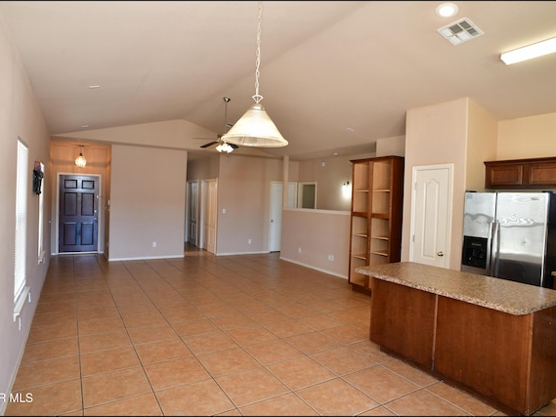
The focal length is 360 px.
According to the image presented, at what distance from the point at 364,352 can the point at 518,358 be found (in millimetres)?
1388

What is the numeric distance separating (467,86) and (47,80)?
4460mm

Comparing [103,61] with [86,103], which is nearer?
[103,61]

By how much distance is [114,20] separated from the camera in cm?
247

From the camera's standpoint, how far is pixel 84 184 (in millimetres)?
8806

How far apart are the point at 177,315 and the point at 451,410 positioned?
312cm

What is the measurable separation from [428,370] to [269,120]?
254 centimetres

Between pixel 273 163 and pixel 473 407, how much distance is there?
25.1 ft

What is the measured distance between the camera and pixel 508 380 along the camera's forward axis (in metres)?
2.52

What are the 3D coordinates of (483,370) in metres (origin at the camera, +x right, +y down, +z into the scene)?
(1.53, 1.21, 2.67)

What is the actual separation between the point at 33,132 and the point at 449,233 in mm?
5082

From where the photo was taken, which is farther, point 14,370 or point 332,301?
point 332,301

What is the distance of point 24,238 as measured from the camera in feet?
12.3

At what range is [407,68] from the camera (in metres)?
4.05

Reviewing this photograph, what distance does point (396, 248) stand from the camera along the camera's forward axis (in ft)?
18.5

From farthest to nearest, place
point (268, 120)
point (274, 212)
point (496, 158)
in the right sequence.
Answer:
point (274, 212) > point (496, 158) > point (268, 120)

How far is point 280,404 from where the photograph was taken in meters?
2.59

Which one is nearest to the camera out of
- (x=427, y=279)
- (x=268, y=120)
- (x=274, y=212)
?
(x=268, y=120)

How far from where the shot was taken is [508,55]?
334 centimetres

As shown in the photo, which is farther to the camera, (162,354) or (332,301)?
(332,301)

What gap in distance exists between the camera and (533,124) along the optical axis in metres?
4.23

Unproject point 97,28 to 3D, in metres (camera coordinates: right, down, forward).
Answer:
(-1.29, -1.28, 2.55)

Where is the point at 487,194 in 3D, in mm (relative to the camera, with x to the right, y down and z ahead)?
(2364, -155, 4046)
